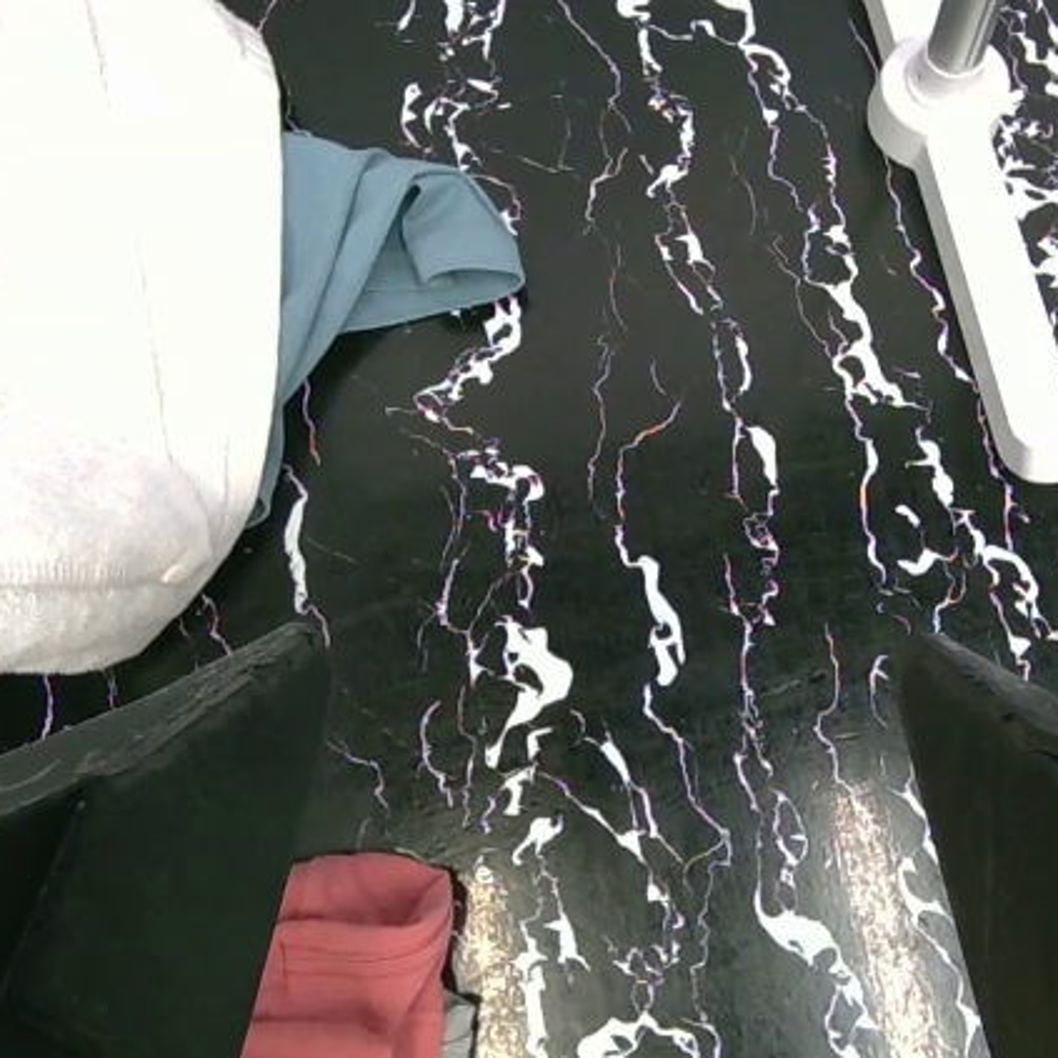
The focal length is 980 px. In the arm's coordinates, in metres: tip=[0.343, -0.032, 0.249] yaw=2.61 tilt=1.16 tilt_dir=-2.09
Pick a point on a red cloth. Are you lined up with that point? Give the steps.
Red cloth: at (346, 1029)
Where the gripper would land if lowered vertically: (630, 755)
Offset right in the picture ≈ -0.089 m
Offset up in the picture ≈ -0.091 m
Picture right, in the arm's axes = (cos(yaw), sin(yaw)) = (cos(2.61), sin(2.61)) = (-0.862, 0.507)
Picture up, in the arm's axes = (-sin(yaw), cos(yaw)) = (-0.507, -0.862)
Move = offset right × picture right + offset up × picture up = -0.089 × (-0.862, 0.507) + (-0.091) × (-0.507, -0.862) = (0.123, 0.033) m
Goal = tip + move = (0.343, -0.032) + (0.123, 0.033) = (0.466, 0.001) m
Length of the move = √(0.123² + 0.033²) = 0.127 m
Lined up (within 0.02 m)? 0.127 ≥ 0.02, so no
